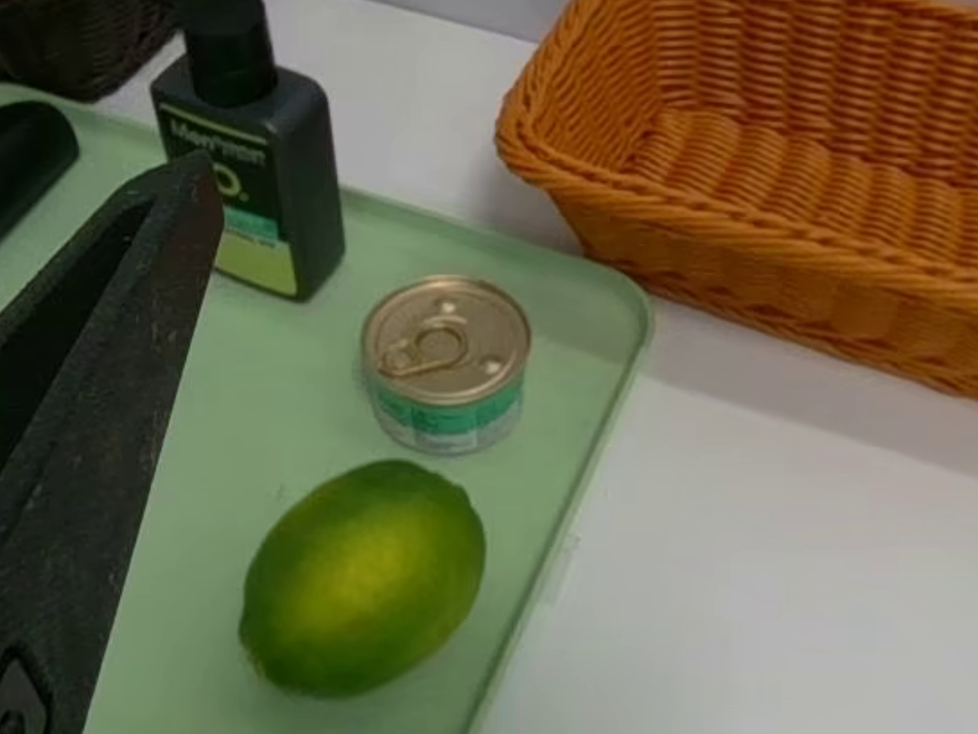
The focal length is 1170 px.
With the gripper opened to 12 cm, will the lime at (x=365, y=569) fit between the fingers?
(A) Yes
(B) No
(A)
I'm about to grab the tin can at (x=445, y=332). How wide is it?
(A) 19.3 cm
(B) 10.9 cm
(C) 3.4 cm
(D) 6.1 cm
(D)
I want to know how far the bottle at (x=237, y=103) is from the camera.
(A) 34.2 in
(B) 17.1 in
(B)
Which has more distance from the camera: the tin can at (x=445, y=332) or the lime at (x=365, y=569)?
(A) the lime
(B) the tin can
(B)
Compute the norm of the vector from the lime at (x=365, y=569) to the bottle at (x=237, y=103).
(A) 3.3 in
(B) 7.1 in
(B)
